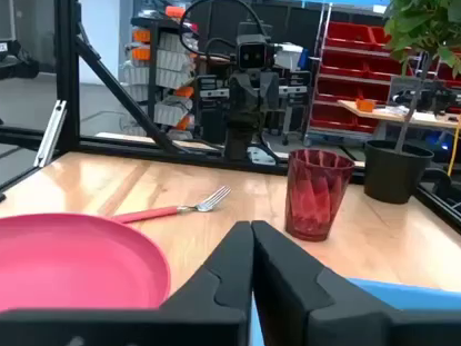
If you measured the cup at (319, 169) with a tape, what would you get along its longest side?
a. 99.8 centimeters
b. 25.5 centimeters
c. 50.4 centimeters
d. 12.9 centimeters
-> d
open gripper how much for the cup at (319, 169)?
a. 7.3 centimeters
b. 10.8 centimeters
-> a
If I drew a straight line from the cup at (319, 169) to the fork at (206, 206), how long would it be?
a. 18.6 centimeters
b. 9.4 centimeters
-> a
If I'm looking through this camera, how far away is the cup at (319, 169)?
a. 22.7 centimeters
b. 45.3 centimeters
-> b
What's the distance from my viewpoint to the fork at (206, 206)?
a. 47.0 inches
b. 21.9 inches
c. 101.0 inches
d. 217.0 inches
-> b
